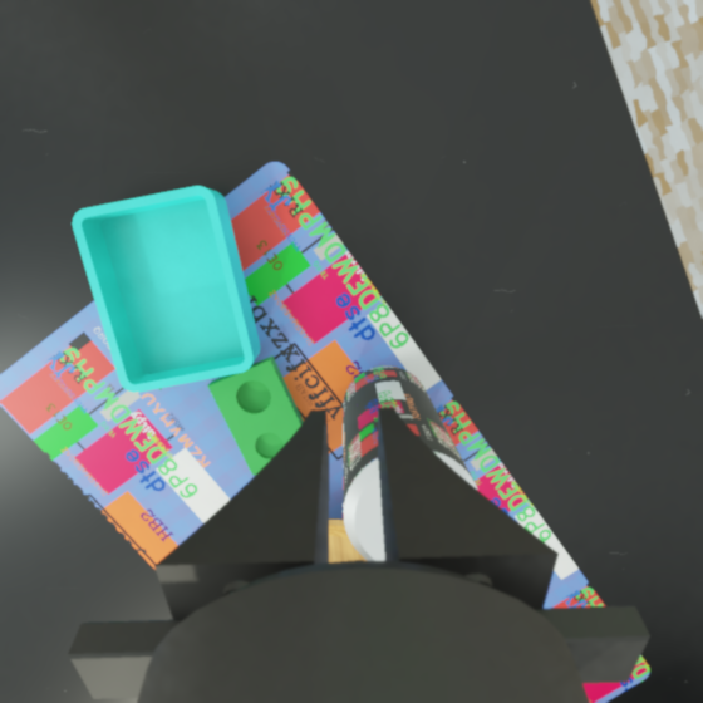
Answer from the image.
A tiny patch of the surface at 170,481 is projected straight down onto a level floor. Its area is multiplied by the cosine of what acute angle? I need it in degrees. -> 0 deg.
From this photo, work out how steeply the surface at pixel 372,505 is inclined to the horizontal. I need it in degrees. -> 0 deg.
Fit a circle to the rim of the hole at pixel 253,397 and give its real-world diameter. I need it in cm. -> 2 cm.
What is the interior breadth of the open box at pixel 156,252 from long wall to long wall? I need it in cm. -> 7 cm.
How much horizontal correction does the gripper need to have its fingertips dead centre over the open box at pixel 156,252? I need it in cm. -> 10 cm.
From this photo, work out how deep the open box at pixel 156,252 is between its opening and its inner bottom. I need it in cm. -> 2 cm.
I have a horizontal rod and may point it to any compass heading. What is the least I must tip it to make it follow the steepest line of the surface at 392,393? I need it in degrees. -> 90 deg.
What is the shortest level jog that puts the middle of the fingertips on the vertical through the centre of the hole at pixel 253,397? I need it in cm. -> 7 cm.
